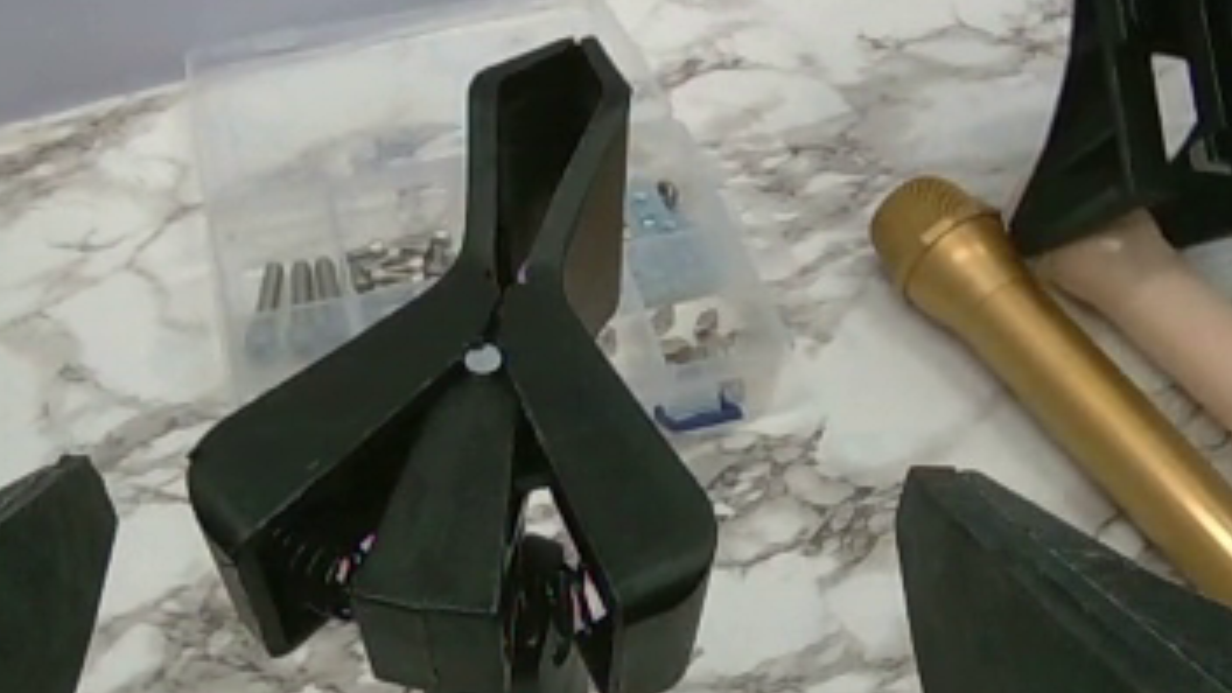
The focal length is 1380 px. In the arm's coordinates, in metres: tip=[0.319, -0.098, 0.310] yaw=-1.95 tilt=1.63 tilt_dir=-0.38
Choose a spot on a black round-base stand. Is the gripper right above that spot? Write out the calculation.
Black round-base stand: pixel (491, 477)
Spot straight below the gripper: (510, 508)
Gap right in the image ≈ -0.001 m
Gap up in the image ≈ -0.009 m (as if seen from straight overhead; perspective puts the point's pixel above the landing spot)
Image right, in the arm's axes = (cos(yaw), sin(yaw)) = (cos(-1.95), sin(-1.95)) = (-0.370, -0.929)
Image up, in the arm's axes = (-sin(yaw), cos(yaw)) = (0.929, -0.370)
Move = gap right · image right + gap up · image up = -0.001 · (-0.370, -0.929) + (-0.009) · (0.929, -0.370) = (-0.008, 0.004) m
New position = tip + move = (0.319, -0.098) + (-0.008, 0.004) = (0.311, -0.094) m
Distance to move = √((-0.008)² + 0.004²) = 0.009 m
Lined up (within 0.02 m)? 0.009 < 0.02, so yes
